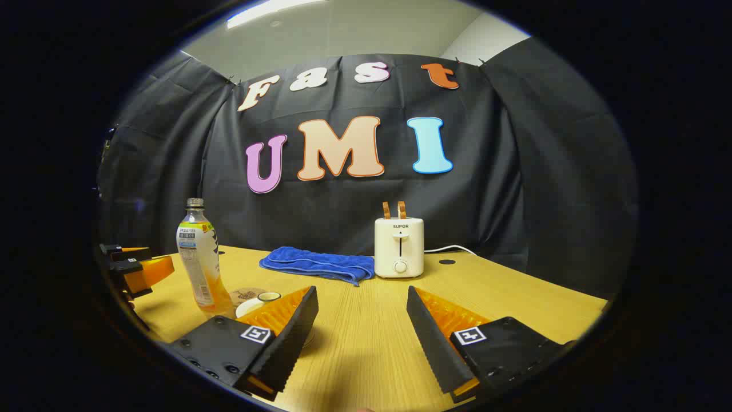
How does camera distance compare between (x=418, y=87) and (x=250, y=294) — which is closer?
(x=250, y=294)

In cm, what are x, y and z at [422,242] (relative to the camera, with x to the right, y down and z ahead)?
(13.7, 8.8, 43.4)

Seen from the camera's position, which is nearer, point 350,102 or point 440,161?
point 440,161

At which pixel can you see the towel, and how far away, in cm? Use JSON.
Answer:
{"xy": [318, 264], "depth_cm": 47.4}

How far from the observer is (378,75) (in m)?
0.865

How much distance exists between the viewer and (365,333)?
20.7cm

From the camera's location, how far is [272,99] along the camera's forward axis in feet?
3.047

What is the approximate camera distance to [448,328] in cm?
7.9

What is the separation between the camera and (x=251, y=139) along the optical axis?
2.926ft

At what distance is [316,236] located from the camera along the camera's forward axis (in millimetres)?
803

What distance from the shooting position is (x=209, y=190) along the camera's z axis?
0.886 meters

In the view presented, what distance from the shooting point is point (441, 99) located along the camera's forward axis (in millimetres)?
747

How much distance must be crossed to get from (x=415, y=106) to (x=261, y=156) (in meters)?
0.886

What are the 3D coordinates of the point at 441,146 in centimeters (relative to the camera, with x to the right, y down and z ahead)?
(32.3, -32.4, 71.5)

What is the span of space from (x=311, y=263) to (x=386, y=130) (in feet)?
2.351

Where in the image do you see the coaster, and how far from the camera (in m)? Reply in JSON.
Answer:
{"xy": [245, 295], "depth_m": 0.269}

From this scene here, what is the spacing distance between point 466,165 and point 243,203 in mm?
1123

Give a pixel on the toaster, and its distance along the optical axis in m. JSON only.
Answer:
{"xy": [400, 247], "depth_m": 0.425}

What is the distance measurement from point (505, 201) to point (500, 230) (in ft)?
0.449

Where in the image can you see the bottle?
(198, 257)
